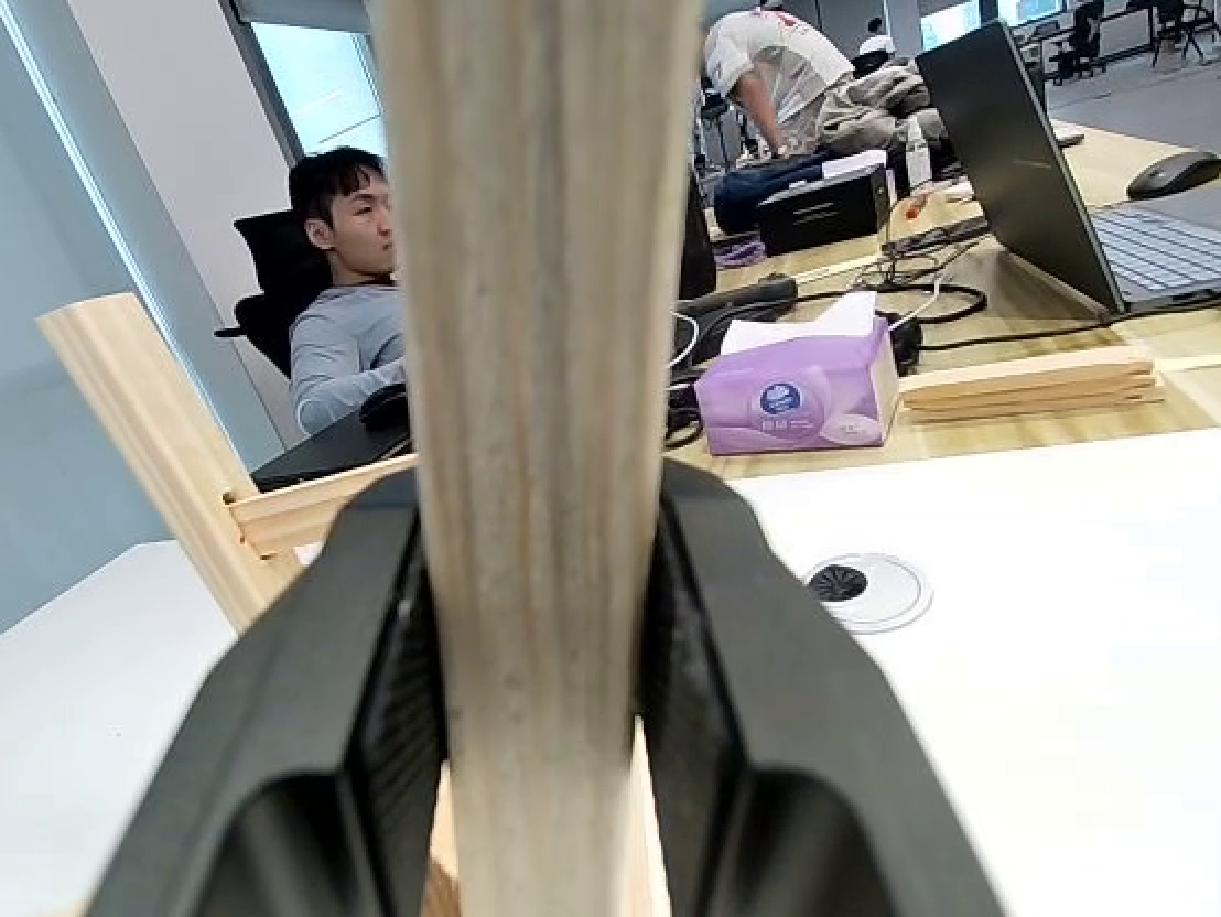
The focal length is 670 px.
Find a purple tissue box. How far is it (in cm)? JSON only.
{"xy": [807, 393], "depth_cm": 45.0}
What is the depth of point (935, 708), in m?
0.244
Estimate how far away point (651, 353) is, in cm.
6.4
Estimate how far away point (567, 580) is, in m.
0.071
